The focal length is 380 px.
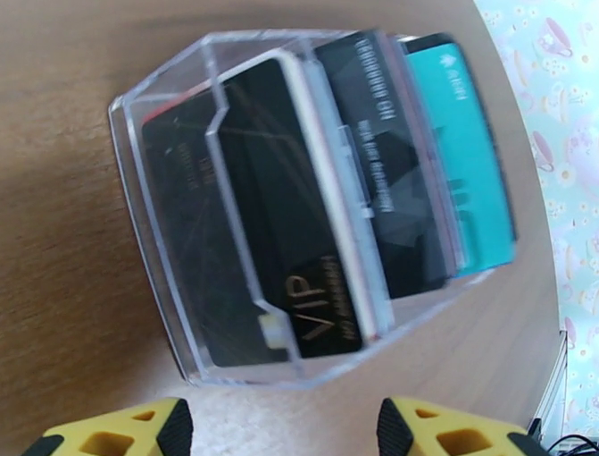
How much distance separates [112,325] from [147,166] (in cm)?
5.4

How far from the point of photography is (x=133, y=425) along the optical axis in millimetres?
70

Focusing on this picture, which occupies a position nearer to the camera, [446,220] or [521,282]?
[446,220]

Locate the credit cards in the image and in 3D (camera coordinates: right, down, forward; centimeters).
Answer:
(308, 238), at (0.2, 0.3, 9.7)

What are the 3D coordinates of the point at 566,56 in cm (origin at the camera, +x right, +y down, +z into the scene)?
(40.0, -25.1, 39.9)

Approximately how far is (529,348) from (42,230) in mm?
443

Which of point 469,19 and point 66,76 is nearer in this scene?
point 66,76

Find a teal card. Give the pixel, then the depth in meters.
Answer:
(469, 156), 0.125 meters

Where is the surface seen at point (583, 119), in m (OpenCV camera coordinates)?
(0.425, -0.159, 0.414)

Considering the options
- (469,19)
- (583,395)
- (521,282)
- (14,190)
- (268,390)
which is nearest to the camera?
(14,190)

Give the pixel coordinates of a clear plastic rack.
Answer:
[136,177]

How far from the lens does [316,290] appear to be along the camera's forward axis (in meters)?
0.10

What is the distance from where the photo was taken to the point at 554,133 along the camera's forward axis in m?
0.46

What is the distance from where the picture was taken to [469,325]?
0.810 feet

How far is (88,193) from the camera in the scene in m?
0.11

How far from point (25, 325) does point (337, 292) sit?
9.5cm

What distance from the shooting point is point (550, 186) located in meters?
0.49

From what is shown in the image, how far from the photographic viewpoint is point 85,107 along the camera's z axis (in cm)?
11.0

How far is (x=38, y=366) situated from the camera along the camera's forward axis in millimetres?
90
